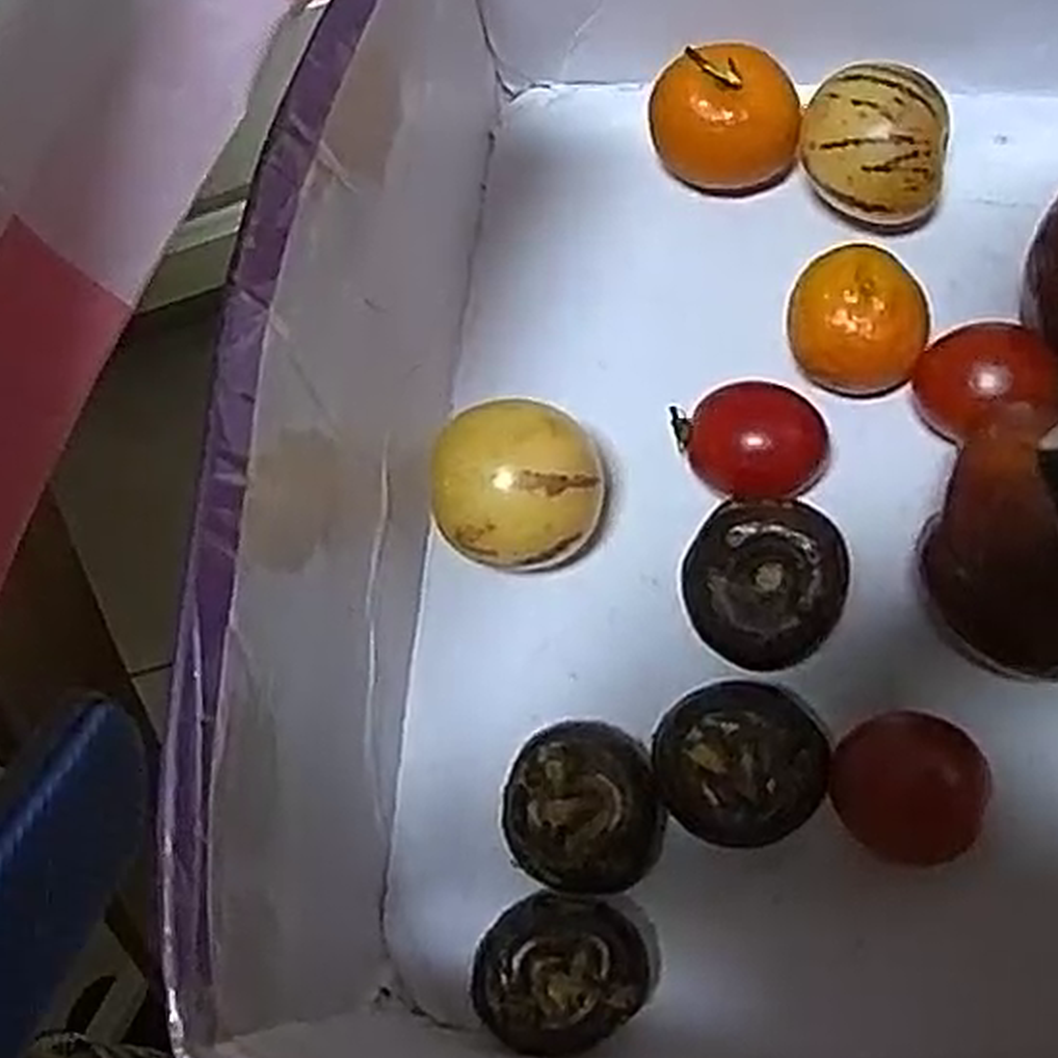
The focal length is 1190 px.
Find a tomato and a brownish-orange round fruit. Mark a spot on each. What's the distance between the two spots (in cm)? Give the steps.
Tomato: pixel (752, 436), depth ≈ 30.0 cm
Brownish-orange round fruit: pixel (719, 106), depth ≈ 33.4 cm
Difference across the image ≈ 9.2 cm
Depth difference = 33.4 - 30.0 = 3.4 cm
Straight-line distance = √(difference across the image² + depth difference²) = √(9.2² + 3.4²) = 9.8 cm
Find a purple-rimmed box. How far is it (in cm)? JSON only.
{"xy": [870, 1055], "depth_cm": 25.1}
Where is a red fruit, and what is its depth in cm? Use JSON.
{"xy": [987, 367], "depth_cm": 30.0}
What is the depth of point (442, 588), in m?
0.315
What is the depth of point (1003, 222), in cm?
34.8
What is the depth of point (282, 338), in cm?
24.3
